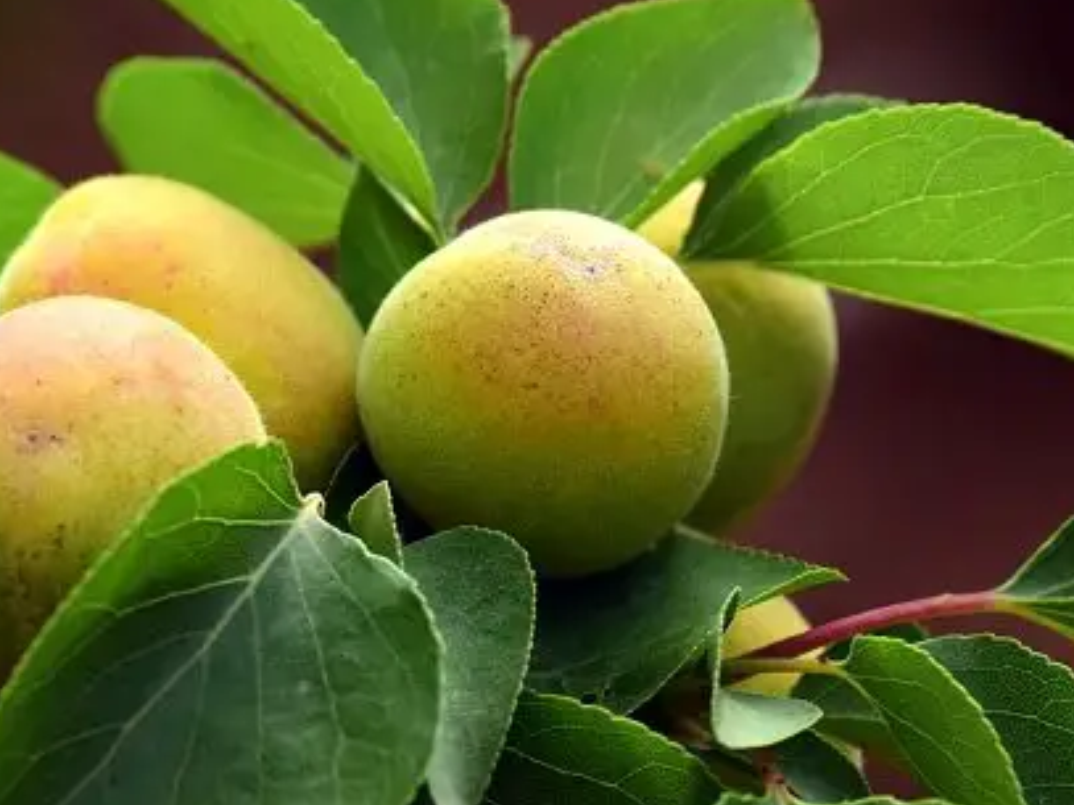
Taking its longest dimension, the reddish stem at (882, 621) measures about 1.1 inches.
